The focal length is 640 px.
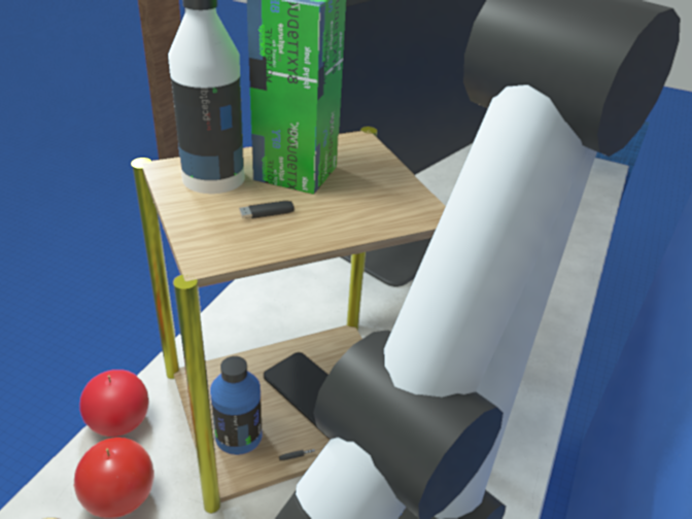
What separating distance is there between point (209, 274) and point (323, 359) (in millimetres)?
393

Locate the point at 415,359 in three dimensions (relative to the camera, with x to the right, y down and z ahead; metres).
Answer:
(0.037, 0.053, 0.341)

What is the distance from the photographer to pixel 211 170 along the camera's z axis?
0.623 meters

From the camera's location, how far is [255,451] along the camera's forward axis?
2.529ft

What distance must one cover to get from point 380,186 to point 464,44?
465 millimetres

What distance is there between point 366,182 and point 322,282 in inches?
15.74

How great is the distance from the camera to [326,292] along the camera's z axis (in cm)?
103.1

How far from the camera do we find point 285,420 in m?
0.810

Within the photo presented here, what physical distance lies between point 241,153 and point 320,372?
0.351 meters

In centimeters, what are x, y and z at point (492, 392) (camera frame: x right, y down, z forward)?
(10.1, 9.2, 44.6)

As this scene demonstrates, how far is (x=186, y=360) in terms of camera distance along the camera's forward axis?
572mm

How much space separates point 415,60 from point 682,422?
0.618 m

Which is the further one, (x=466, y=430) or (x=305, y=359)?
(x=305, y=359)

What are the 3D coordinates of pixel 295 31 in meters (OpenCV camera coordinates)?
(-0.044, -0.198, 0.558)

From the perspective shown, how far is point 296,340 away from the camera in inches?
36.48

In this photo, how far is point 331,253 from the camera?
576 millimetres

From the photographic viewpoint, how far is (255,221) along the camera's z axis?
1.981 ft

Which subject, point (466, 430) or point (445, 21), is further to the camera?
point (445, 21)

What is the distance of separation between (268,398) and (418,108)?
0.494 m

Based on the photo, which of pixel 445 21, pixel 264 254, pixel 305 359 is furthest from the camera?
pixel 445 21

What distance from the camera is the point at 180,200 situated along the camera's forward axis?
62.7cm

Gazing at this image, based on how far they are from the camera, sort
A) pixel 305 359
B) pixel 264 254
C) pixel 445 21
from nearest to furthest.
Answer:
pixel 264 254, pixel 305 359, pixel 445 21
